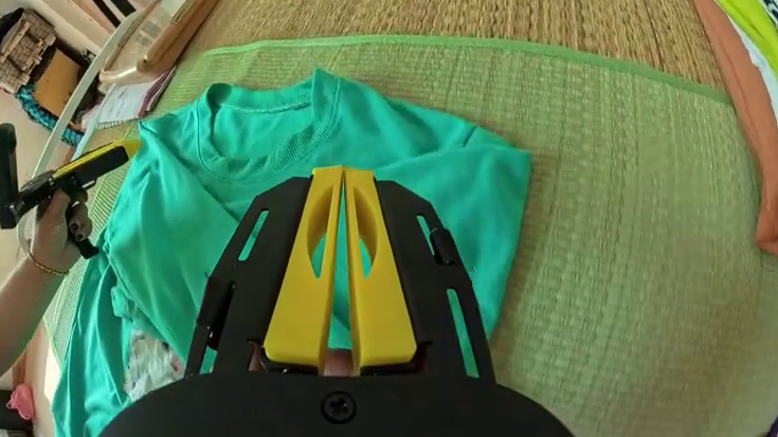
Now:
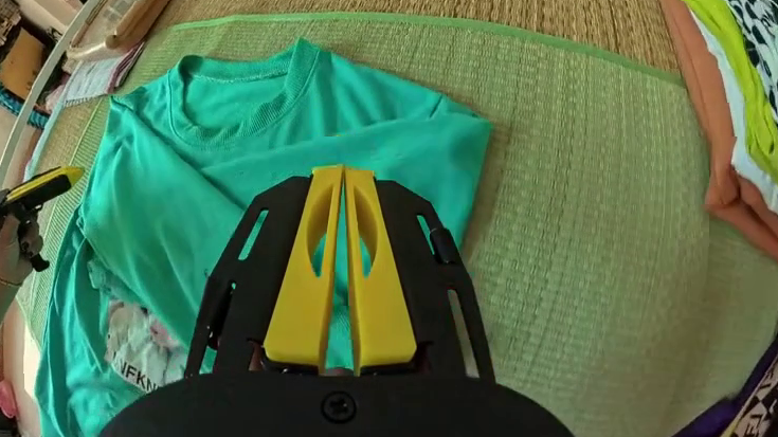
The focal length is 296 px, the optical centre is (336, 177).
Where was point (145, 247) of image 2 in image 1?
[168, 278]
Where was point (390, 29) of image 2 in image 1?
[424, 52]
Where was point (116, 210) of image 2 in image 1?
[142, 238]
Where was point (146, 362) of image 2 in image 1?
hidden
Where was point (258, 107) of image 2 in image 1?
[286, 138]
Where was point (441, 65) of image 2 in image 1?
[481, 90]
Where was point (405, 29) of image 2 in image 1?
[441, 51]
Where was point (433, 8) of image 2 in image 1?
[468, 29]
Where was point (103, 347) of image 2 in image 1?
[123, 376]
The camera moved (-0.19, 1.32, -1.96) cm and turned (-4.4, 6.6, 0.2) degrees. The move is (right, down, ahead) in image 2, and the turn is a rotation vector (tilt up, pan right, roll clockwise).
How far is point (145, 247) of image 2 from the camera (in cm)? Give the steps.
Match in image 1: (168, 278)
Lens distortion: too large to triangulate
Estimated depth ≈ 30.6 cm
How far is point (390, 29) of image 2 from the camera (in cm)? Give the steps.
Match in image 1: (424, 52)
Lens distortion: too large to triangulate
Estimated depth ≈ 30.6 cm
